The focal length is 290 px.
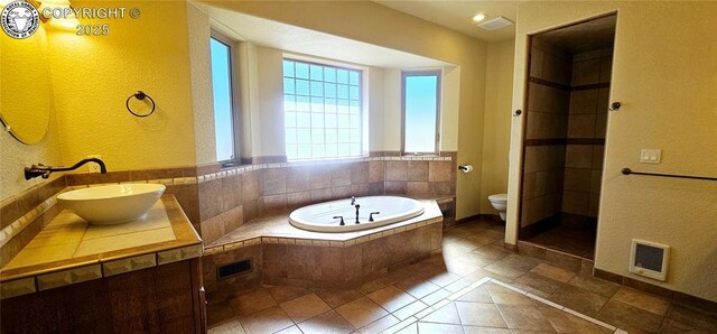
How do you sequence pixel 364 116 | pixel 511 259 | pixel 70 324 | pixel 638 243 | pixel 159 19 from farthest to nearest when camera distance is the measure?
pixel 364 116 → pixel 511 259 → pixel 638 243 → pixel 159 19 → pixel 70 324

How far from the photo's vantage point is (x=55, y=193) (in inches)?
61.9

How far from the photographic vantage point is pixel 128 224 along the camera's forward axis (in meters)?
1.27

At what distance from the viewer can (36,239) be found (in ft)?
3.70

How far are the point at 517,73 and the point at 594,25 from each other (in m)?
0.66

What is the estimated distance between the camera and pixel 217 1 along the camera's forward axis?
202cm

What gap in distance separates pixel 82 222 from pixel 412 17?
3143mm

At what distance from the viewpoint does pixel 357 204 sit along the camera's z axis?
124 inches

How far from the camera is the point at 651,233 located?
2174 millimetres

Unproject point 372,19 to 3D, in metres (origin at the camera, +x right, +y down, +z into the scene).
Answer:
(0.13, -1.41, 2.77)

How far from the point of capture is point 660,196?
2117 millimetres

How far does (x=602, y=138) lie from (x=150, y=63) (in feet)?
14.2

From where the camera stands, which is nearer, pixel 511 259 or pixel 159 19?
pixel 159 19

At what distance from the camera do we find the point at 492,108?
3.96 meters

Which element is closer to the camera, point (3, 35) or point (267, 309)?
point (3, 35)

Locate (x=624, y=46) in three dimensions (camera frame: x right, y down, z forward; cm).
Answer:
(201, -91, 219)

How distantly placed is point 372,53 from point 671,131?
2491 millimetres

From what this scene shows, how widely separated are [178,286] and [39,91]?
4.44ft

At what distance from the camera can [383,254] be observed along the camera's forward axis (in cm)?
252

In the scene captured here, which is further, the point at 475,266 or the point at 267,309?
the point at 475,266

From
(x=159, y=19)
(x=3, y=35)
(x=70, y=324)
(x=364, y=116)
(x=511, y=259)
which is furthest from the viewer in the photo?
(x=364, y=116)

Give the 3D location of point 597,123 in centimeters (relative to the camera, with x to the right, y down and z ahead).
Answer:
(272, -49, 330)

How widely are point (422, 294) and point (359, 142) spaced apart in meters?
2.12
